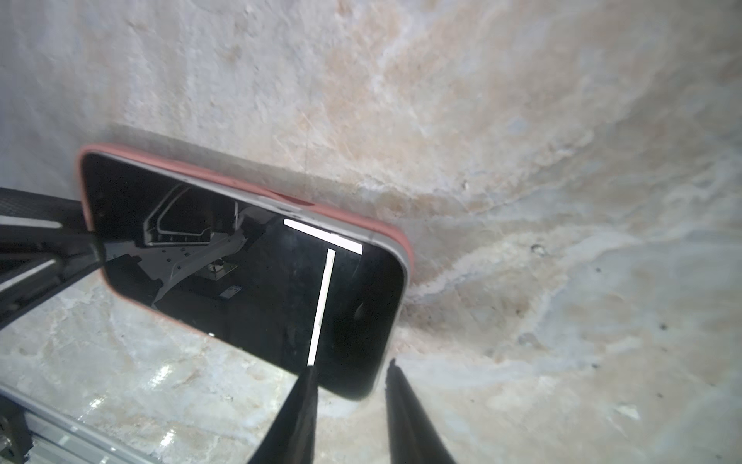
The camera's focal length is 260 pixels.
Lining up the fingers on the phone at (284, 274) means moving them 2.6 cm left and 2.4 cm up.
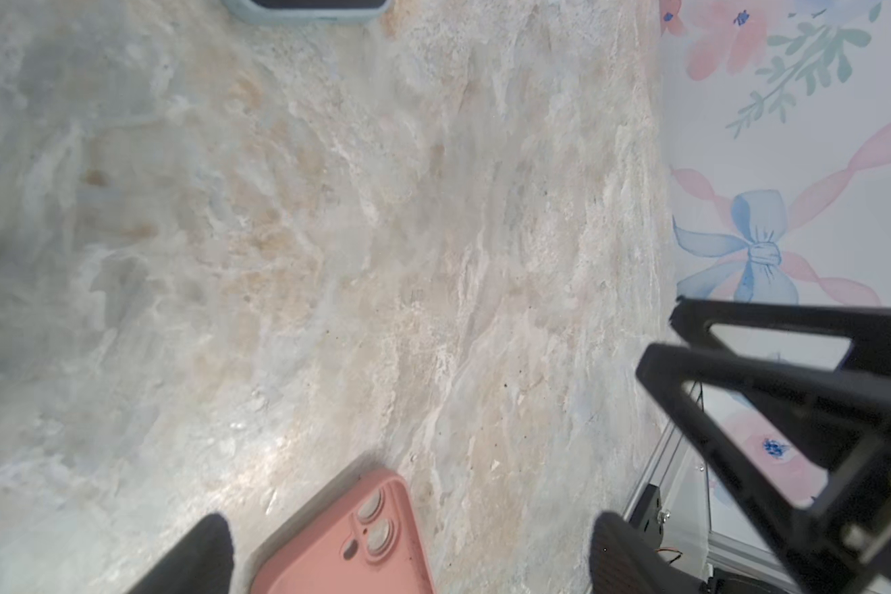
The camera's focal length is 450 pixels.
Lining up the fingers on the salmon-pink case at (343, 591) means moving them 2.8 cm left and 11.4 cm down.
